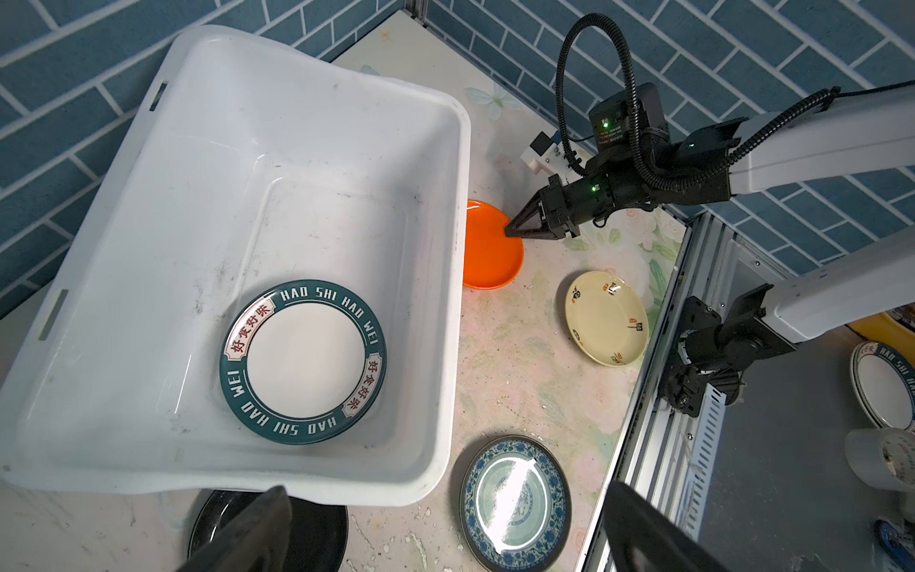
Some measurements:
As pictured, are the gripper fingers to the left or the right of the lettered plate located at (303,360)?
right
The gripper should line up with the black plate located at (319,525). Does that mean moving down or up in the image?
down
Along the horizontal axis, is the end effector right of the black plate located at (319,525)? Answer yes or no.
Yes
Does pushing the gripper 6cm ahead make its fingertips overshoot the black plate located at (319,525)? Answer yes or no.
No
